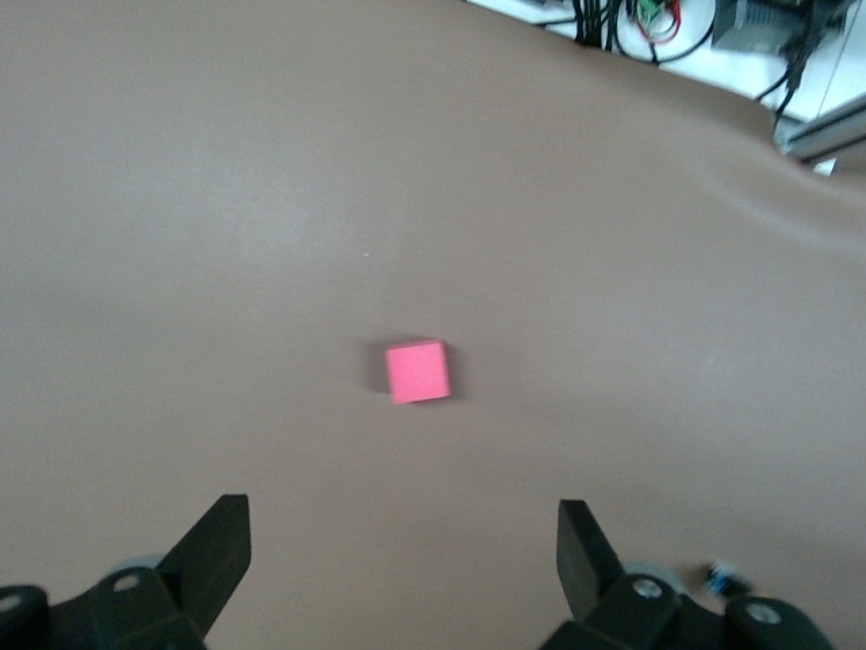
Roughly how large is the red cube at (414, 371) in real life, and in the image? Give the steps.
True size ≈ 6.1 cm
Edge pixels: (389, 375), (446, 367)
Size in pixels = √((446 − 389)² + (375 − 367)²) = 58 px
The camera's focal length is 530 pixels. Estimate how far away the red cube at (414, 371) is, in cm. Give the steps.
Depth = focal length × true size / size in pixels = 530 × 6.1 / 58 = 55.7 cm
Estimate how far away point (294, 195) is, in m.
0.61
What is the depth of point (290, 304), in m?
0.62
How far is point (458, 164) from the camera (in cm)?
61.2
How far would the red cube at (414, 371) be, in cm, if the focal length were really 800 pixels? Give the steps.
Depth = focal length × true size / size in pixels = 800 × 6.1 / 58 = 84.1 cm
